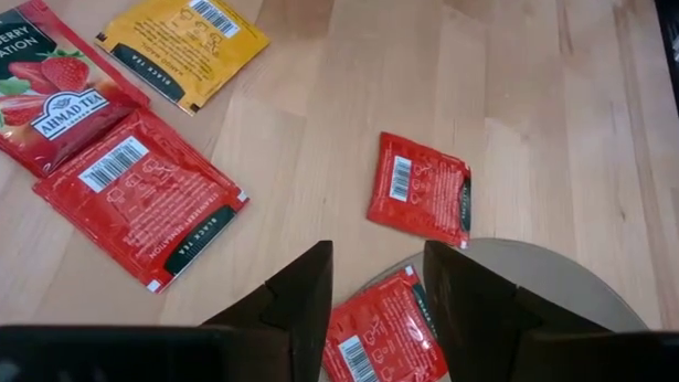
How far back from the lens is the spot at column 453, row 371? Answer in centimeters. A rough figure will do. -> Around 8 centimeters.
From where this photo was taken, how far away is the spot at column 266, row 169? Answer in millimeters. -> 210 millimeters or so.
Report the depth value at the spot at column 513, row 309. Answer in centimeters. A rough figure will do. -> I'd estimate 6 centimeters.
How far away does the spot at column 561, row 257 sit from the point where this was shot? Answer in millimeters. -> Approximately 271 millimeters.
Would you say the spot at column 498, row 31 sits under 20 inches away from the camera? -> yep
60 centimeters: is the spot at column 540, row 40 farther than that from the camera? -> nope
